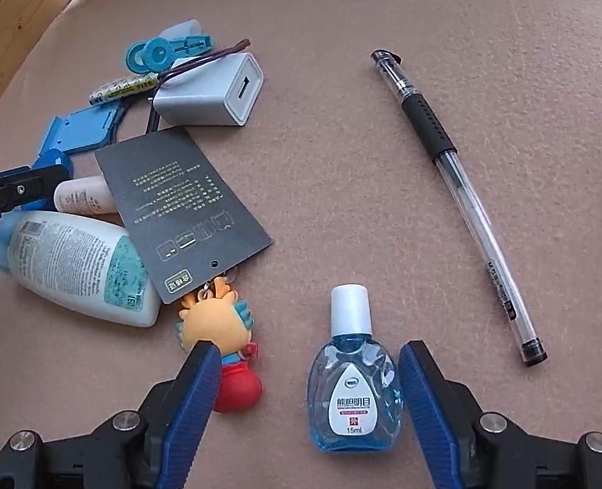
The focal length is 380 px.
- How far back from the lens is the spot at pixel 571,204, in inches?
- Estimated at 4.6 inches.
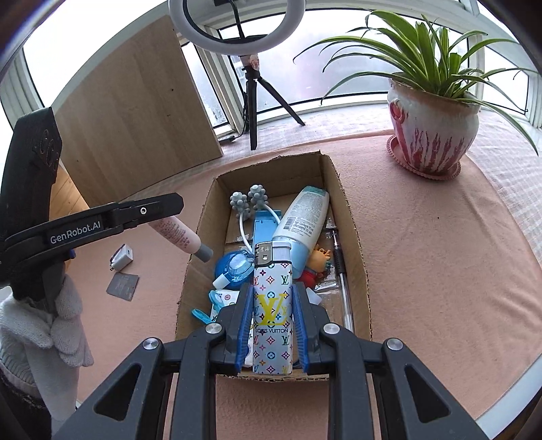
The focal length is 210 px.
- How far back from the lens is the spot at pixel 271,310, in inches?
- Estimated at 4.3 inches.
